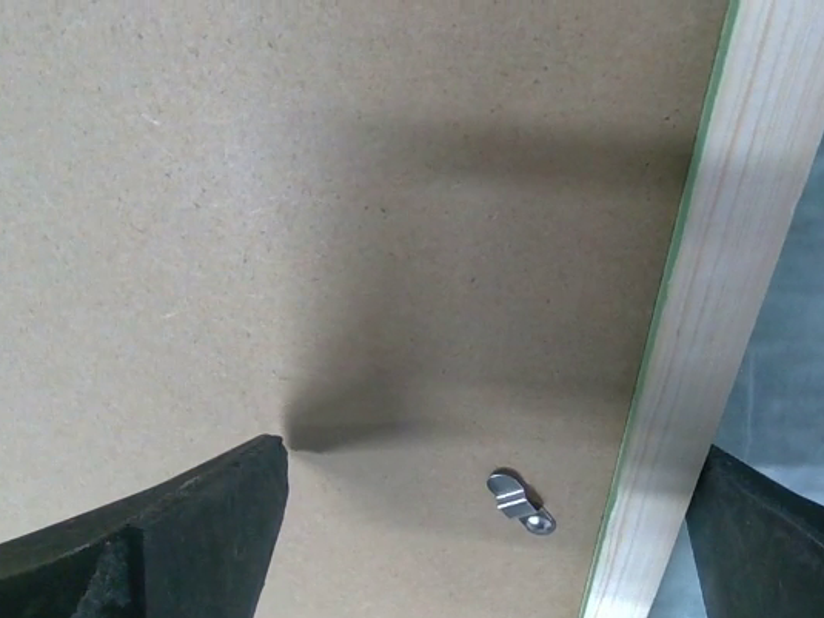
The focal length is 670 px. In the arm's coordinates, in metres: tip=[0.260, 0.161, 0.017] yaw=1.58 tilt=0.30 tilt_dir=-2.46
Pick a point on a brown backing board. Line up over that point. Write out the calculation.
Brown backing board: at (228, 222)
Going straight down, the gripper lands at: (483, 441)
Gap right in the image: about -0.050 m
Gap up in the image: about 0.049 m
Image right, in the arm's axes = (cos(yaw), sin(yaw)) = (cos(1.58), sin(1.58)) = (-0.009, 1.000)
Image up, in the arm's axes = (-sin(yaw), cos(yaw)) = (-1.000, -0.009)
Move = gap right * image right + gap up * image up = -0.050 * (-0.009, 1.000) + 0.049 * (-1.000, -0.009) = (-0.049, -0.050) m
Goal = tip + move = (0.260, 0.161) + (-0.049, -0.050) = (0.211, 0.111) m
Length of the move = sqrt((-0.049)^2 + (-0.050)^2) = 0.070 m
Lined up to begin with (within 0.02 m)? 0.070 >= 0.02, so no
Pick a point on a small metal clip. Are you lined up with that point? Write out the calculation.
Small metal clip: at (515, 500)
Going straight down, the gripper lands at: (483, 441)
Gap right in the image: about 0.007 m
Gap up in the image: about -0.017 m
Image right, in the arm's axes = (cos(yaw), sin(yaw)) = (cos(1.58), sin(1.58)) = (-0.009, 1.000)
Image up, in the arm's axes = (-sin(yaw), cos(yaw)) = (-1.000, -0.009)
Move = gap right * image right + gap up * image up = 0.007 * (-0.009, 1.000) + (-0.017) * (-1.000, -0.009) = (0.017, 0.007) m
Goal = tip + move = (0.260, 0.161) + (0.017, 0.007) = (0.277, 0.168) m
Length of the move = sqrt(0.017^2 + 0.007^2) = 0.018 m
Lined up (within 0.02 m)? 0.018 < 0.02, so yes
